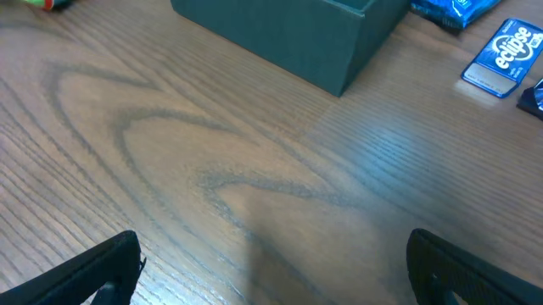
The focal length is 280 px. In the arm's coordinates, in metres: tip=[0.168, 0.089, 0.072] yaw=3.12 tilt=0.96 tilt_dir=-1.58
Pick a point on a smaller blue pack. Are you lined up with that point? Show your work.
Smaller blue pack: pixel (496, 71)
Spot straight below the gripper: (270, 278)
Offset right in the picture ≈ 0.184 m
Offset up in the picture ≈ 0.153 m
Picture right, in the arm's axes = (cos(yaw), sin(yaw)) = (cos(3.12), sin(3.12)) = (-1.000, 0.022)
Picture up, in the arm's axes = (-sin(yaw), cos(yaw)) = (-0.022, -1.000)
Move = offset right * picture right + offset up * picture up = 0.184 * (-1.000, 0.022) + 0.153 * (-0.022, -1.000) = (-0.187, -0.149) m
New position = tip + move = (0.168, 0.089) + (-0.187, -0.149) = (-0.019, -0.060) m
Length of the move = sqrt((-0.187)^2 + (-0.149)^2) = 0.239 m
Lined up (within 0.02 m)? 0.239 >= 0.02, so no
